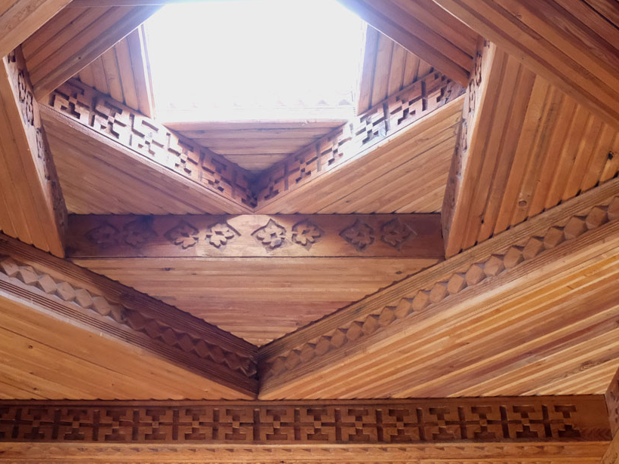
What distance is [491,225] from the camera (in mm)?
5160

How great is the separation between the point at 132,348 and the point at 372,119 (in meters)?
1.69

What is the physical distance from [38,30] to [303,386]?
2556 mm

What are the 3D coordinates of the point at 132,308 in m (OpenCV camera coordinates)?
(-0.93, 0.40, 5.61)

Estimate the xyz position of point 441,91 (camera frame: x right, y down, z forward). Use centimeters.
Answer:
(61, -65, 495)

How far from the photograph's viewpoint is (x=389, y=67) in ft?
16.8

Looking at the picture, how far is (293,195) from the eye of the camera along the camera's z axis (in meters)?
5.44

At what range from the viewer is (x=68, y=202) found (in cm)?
544

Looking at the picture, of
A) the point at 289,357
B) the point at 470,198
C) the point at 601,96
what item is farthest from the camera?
the point at 289,357

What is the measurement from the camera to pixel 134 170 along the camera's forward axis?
206 inches

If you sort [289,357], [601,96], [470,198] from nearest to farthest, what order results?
[601,96]
[470,198]
[289,357]

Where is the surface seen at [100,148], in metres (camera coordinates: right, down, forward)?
(-1.01, -0.40, 5.09)

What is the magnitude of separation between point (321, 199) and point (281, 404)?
4.32ft

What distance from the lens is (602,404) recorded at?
6101 mm

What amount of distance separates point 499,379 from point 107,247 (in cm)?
224

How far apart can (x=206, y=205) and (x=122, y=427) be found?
58.1 inches

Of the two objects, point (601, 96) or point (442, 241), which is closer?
point (601, 96)

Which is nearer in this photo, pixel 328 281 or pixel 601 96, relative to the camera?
pixel 601 96

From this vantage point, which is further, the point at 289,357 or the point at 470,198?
the point at 289,357

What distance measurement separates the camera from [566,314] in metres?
5.35

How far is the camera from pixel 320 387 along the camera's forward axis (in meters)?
5.96

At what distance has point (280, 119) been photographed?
536 centimetres

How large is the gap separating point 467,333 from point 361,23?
1.65 metres
